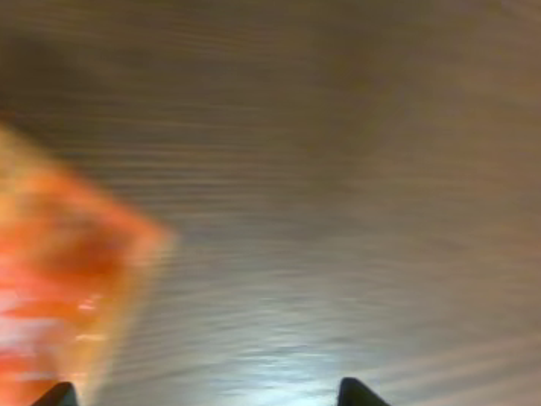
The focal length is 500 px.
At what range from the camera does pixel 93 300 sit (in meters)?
0.123

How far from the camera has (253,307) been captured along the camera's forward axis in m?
0.152

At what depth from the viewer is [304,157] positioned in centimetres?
16.2

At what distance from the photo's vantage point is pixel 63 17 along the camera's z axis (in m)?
0.118

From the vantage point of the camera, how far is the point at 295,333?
0.162m

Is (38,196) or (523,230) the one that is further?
(523,230)

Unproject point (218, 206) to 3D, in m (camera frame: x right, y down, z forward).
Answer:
(-0.016, 0.001, 0.144)

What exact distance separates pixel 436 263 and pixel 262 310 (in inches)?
3.26

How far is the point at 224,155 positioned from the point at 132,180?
0.029 m

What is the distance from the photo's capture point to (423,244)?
7.72 inches

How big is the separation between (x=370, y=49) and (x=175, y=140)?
8.1 cm

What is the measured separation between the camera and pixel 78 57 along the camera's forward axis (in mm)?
120

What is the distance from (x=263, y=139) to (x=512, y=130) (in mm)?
129

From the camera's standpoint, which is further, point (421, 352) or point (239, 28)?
point (421, 352)

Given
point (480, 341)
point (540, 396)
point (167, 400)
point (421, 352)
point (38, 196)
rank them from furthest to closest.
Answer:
point (540, 396)
point (480, 341)
point (421, 352)
point (167, 400)
point (38, 196)

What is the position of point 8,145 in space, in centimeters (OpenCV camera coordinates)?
(-6.2, -1.4, 11.1)

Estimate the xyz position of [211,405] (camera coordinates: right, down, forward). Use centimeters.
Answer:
(-1.8, 6.1, 14.4)

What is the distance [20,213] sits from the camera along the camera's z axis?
0.112 metres

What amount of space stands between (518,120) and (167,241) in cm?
17.1

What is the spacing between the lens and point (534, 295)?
0.794 feet

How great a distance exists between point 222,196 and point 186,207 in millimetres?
12

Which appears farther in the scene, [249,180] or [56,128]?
[249,180]

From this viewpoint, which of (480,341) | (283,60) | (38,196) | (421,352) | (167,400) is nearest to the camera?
(38,196)
